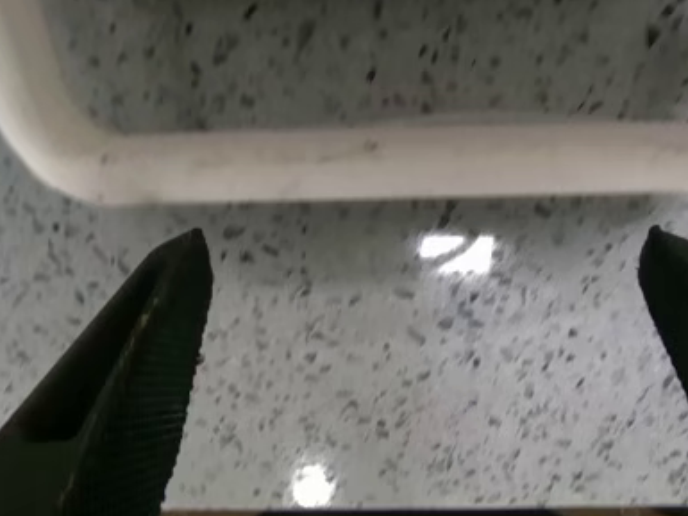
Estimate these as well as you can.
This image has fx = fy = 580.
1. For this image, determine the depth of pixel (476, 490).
0.172 meters
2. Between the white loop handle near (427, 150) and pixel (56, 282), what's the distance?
0.101 meters
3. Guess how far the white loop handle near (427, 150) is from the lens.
0.093 meters
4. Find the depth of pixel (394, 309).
0.144 meters
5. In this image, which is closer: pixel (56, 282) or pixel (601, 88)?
Pixel (601, 88)
